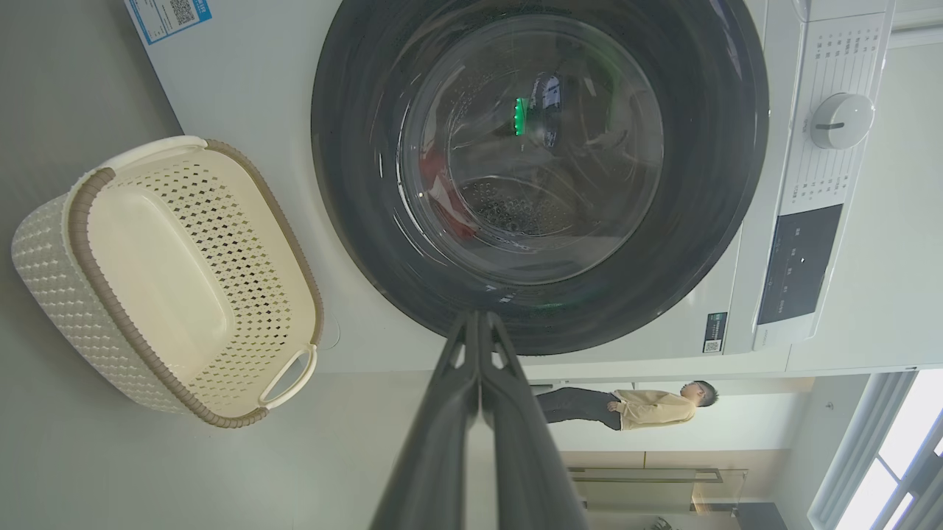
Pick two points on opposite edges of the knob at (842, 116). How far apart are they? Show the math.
Actual size ≈ 5.3 cm
Opposite edges: (840, 149), (845, 93)
Size in the image = √((845 − 840)² + (149 − 93)²) = 56 px
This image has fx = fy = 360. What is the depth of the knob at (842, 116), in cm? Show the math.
Depth = focal length × actual size ÷ size in the image = 360 × 5.3 ÷ 56 = 34.1 cm
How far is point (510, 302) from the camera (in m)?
0.43
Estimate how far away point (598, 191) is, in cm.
39.1
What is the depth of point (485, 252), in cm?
43.8
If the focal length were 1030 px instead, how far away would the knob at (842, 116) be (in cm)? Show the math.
Depth = focal length × actual size ÷ size in the image = 1030 × 5.3 ÷ 56 = 97.5 cm
